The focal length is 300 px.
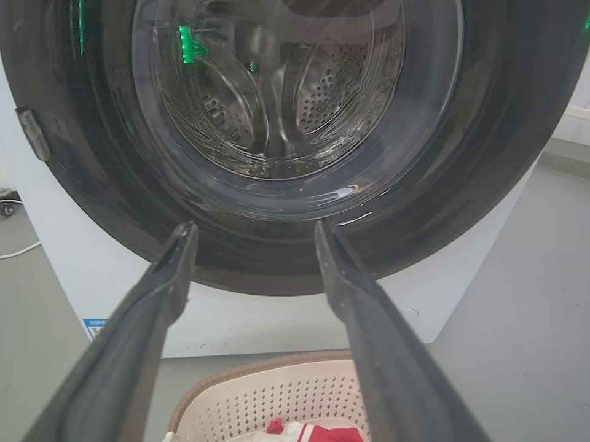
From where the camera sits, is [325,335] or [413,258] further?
[325,335]

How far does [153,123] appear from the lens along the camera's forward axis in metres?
0.302

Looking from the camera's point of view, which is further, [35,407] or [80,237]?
[35,407]

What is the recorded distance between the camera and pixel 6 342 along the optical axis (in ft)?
1.754

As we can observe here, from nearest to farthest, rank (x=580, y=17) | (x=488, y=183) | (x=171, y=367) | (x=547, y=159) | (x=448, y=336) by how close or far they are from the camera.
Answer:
(x=580, y=17) < (x=488, y=183) < (x=171, y=367) < (x=448, y=336) < (x=547, y=159)

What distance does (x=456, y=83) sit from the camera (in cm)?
29.9

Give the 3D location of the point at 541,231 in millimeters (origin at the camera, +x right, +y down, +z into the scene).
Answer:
(747, 32, 982)

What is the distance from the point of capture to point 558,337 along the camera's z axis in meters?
0.671

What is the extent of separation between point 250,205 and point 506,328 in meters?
0.640

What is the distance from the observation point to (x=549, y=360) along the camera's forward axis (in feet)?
2.059

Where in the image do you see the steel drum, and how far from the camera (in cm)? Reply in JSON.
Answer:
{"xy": [326, 99], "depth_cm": 36.7}

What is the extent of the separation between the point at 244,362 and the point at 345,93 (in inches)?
18.34

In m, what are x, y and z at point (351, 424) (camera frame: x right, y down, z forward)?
(0.082, 0.300, 0.460)

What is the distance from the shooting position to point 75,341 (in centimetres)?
55.3

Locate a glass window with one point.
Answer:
(271, 166)

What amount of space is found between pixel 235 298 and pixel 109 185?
241 millimetres

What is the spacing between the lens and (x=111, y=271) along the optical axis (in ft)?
1.259

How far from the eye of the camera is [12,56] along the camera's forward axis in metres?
0.209

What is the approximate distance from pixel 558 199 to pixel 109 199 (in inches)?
56.01
